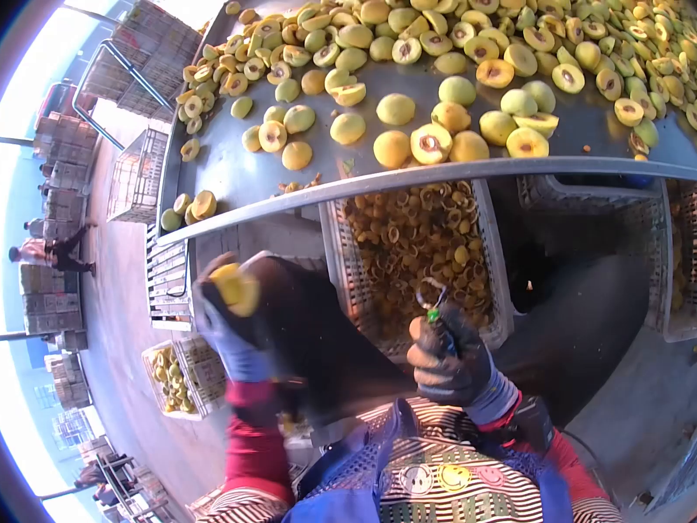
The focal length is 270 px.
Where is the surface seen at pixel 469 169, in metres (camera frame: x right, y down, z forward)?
(0.151, -0.119, 0.301)

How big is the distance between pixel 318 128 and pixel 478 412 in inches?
20.54

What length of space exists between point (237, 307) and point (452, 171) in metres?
0.308

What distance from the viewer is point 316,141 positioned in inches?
18.13

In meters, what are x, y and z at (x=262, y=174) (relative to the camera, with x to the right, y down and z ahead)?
(-0.176, -0.175, 0.499)

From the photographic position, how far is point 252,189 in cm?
50.8

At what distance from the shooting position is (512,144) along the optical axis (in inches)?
11.82

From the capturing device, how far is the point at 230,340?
26.7cm

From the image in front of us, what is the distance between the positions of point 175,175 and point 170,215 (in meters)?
0.168

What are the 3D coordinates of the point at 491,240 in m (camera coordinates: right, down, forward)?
(0.269, -0.041, 0.453)

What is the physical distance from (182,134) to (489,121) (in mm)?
800

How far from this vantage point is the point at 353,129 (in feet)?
1.326

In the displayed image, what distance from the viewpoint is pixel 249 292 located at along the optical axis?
0.975 feet

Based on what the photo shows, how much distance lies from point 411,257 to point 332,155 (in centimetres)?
33.3

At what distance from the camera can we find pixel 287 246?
0.939 m

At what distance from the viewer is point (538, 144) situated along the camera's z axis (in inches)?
10.63

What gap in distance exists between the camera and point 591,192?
1.231 ft

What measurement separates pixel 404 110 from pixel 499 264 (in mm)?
319
